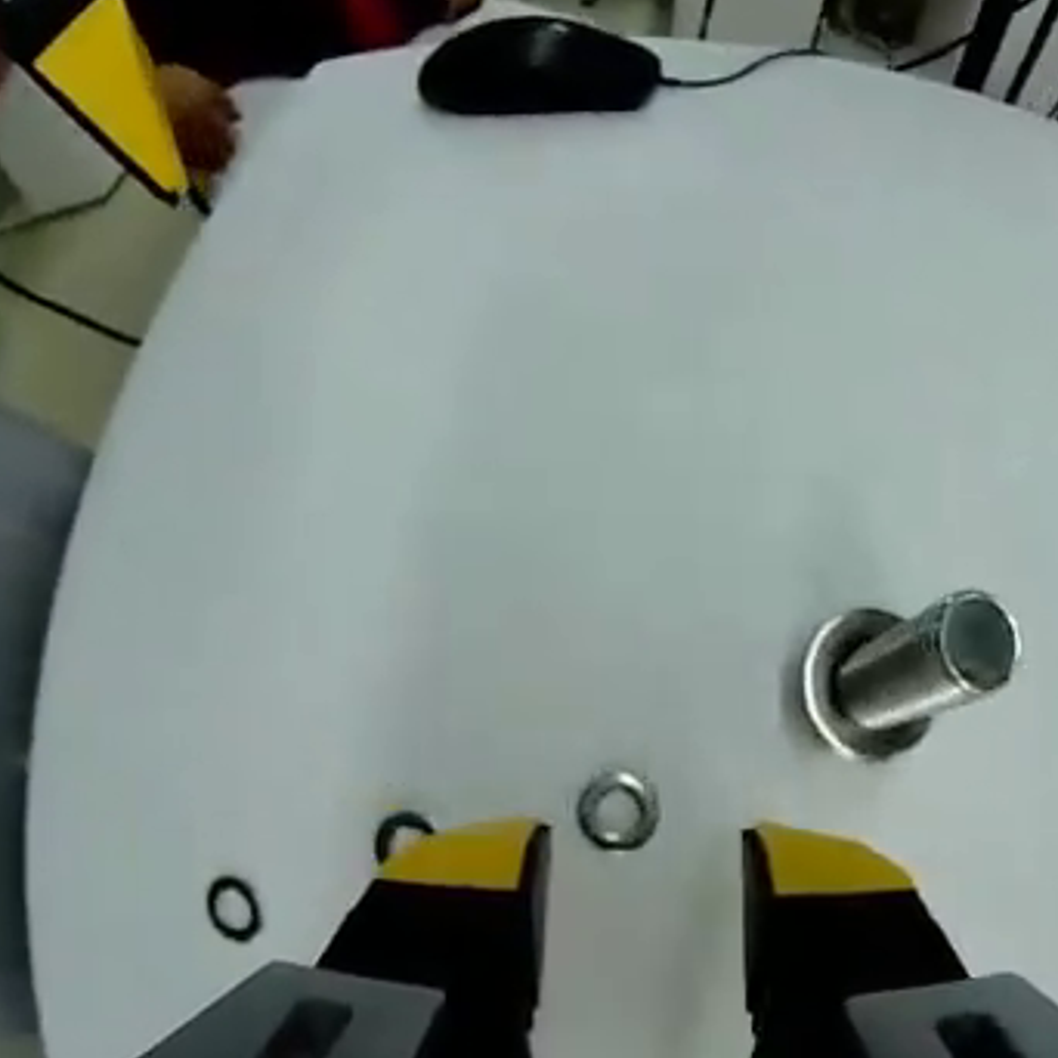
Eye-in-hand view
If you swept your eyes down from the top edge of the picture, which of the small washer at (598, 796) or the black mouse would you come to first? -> The black mouse.
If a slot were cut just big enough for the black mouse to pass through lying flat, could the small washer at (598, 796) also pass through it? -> Yes.
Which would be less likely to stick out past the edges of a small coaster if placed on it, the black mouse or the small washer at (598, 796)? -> The small washer.
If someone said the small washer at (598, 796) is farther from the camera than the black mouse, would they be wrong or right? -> Wrong.
